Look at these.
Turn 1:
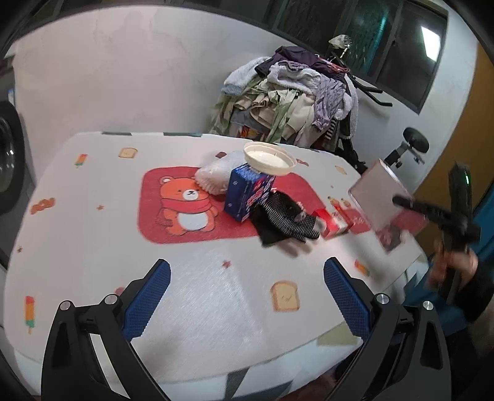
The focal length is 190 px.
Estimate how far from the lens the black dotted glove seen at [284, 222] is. 11.7 inches
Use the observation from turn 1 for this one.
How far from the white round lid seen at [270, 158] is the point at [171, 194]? 6.9 inches
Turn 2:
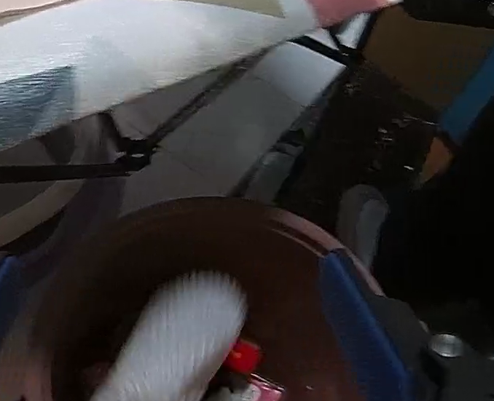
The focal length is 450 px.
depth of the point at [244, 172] 31.9 inches
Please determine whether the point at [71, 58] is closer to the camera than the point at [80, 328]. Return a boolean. true
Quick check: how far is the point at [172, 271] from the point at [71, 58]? 10.1 inches
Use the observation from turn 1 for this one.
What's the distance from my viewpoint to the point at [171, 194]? 12.1 inches
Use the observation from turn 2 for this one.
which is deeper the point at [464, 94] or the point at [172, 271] the point at [464, 94]
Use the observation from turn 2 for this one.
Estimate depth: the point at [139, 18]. 8.0 inches
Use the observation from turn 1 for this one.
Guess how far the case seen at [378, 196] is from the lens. 11.4 inches
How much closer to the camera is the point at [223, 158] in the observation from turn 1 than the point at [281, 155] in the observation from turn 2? 20.5 inches
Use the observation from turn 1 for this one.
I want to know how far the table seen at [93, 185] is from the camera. 10.2 inches
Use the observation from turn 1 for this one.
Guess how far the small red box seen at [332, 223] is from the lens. 13.2 inches
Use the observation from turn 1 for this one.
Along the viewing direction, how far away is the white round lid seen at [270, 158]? 11.8 inches
